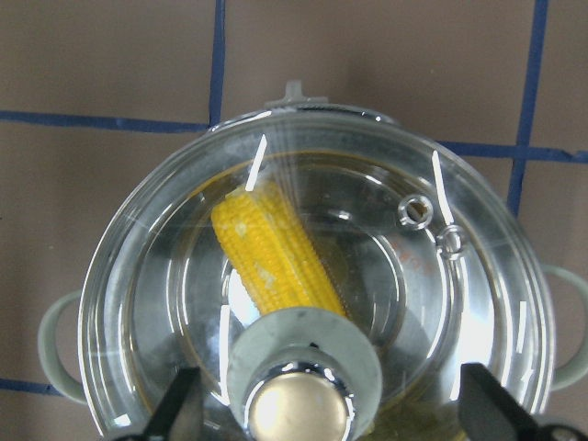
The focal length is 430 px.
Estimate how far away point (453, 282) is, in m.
0.275
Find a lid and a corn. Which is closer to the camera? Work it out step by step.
Lid: pixel (415, 253), depth ≈ 30.0 cm
Corn: pixel (266, 243), depth ≈ 26.1 cm
Comparison: 26.1 < 30.0
Closer to the camera: corn
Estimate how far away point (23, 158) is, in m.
0.358
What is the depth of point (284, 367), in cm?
16.4
